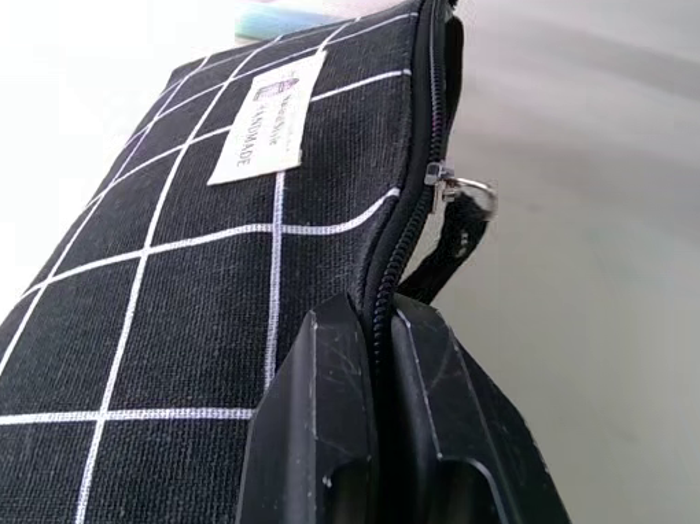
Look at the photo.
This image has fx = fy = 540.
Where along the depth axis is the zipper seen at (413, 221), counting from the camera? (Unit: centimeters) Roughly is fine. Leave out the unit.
10

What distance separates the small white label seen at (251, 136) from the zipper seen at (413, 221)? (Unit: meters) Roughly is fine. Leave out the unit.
0.07

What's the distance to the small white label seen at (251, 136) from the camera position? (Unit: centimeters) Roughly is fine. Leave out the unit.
15

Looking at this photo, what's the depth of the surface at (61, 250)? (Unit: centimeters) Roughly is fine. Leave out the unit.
16

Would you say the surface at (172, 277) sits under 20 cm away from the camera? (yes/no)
Yes.

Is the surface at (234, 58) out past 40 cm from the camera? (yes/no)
No.

